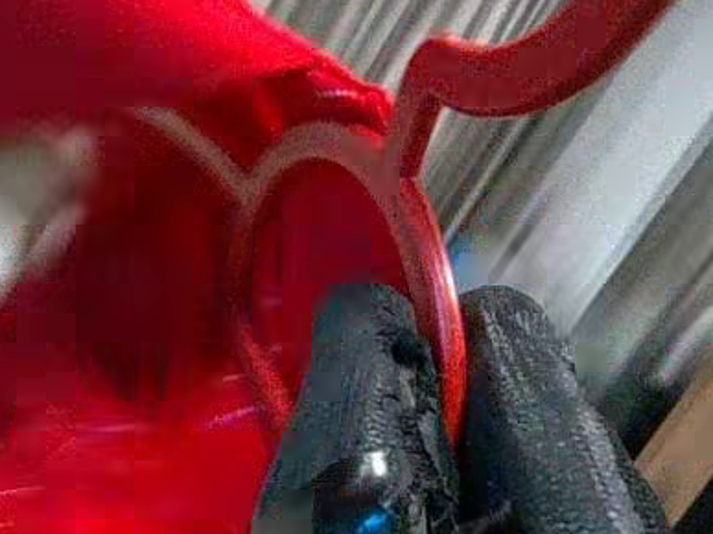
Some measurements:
viewer distance to pixel (234, 229) ... 6.0 inches
distance from camera to pixel (422, 453) ... 2.4 inches
pixel (422, 418) range from camera ... 2.5 inches
depth reading for pixel (498, 394) ... 2.7 inches
